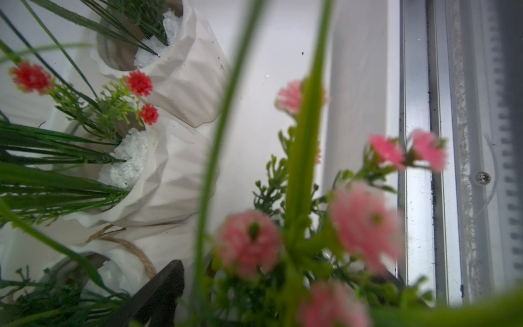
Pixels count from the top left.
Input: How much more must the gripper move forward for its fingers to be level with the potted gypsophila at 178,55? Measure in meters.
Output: 0.081 meters
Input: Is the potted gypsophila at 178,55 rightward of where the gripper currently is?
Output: nope
